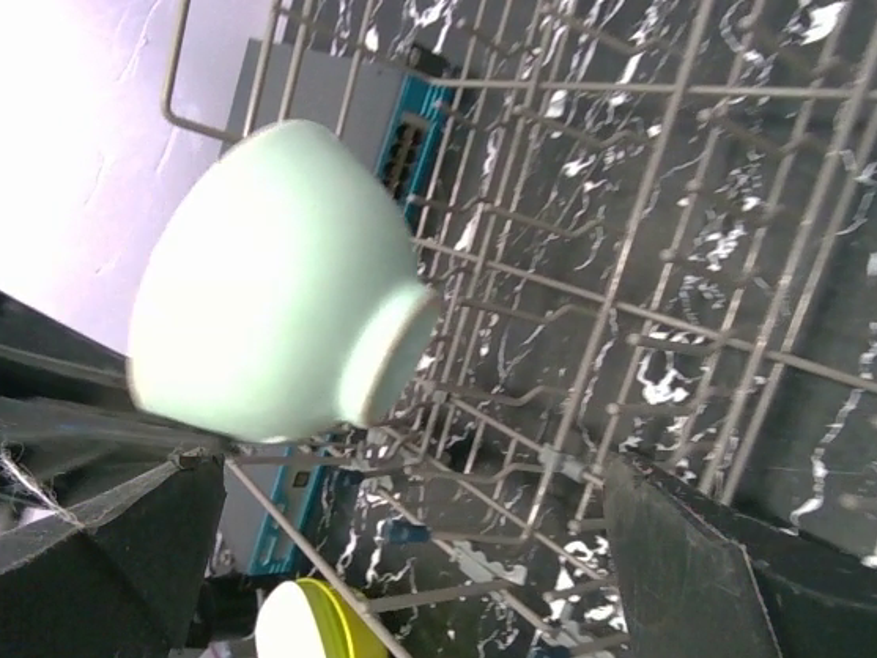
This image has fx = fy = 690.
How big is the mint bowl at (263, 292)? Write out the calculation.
Real size ≈ 9.9 cm
Edge pixels: (233, 438), (349, 150)
Size in the image = √((349 - 233)² + (438 - 150)²) = 310 px
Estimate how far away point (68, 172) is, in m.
0.673
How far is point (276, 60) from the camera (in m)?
0.635
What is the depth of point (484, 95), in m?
0.486
